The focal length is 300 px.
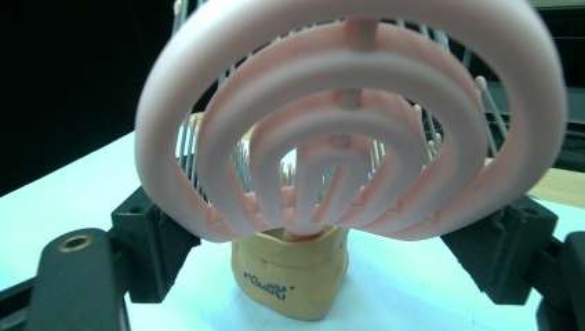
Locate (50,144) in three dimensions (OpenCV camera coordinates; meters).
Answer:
(-0.782, -0.068, 0.963)

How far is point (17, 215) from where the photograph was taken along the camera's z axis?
13.27 inches

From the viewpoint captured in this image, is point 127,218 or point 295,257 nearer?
point 127,218

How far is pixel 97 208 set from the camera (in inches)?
13.08

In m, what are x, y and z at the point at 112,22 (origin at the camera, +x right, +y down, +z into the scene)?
(-0.626, -0.497, 1.037)

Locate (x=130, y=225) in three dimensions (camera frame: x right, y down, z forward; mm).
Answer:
(-37, 14, 69)

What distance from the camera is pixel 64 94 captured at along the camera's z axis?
3.159ft

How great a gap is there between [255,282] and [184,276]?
0.083m

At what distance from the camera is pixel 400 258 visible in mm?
237

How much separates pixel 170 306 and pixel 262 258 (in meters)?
0.101

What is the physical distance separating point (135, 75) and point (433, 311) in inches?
49.55

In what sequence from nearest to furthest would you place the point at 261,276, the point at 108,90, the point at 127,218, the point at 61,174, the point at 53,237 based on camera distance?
the point at 127,218, the point at 261,276, the point at 53,237, the point at 61,174, the point at 108,90

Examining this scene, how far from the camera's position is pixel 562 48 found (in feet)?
4.023

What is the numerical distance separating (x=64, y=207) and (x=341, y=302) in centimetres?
32.8

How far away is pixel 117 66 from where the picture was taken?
108.7 centimetres

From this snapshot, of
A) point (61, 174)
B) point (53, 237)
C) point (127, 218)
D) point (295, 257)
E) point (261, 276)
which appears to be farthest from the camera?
point (61, 174)

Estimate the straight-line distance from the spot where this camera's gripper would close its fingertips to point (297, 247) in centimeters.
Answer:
6.1

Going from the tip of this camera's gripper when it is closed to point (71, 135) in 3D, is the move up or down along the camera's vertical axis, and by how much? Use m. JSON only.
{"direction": "up", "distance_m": 0.106}

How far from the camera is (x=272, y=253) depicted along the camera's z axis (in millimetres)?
168

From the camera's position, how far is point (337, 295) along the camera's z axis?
0.708 ft

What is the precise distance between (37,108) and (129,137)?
0.671m

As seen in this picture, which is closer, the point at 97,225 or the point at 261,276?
the point at 261,276

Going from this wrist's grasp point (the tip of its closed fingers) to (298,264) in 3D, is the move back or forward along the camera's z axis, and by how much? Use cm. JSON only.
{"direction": "forward", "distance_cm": 5.5}

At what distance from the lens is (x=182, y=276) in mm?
244

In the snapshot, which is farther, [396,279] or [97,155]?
[97,155]

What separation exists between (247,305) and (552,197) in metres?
0.299

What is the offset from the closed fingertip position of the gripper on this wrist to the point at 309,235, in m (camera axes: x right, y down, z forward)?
(0.001, 0.031, 0.051)
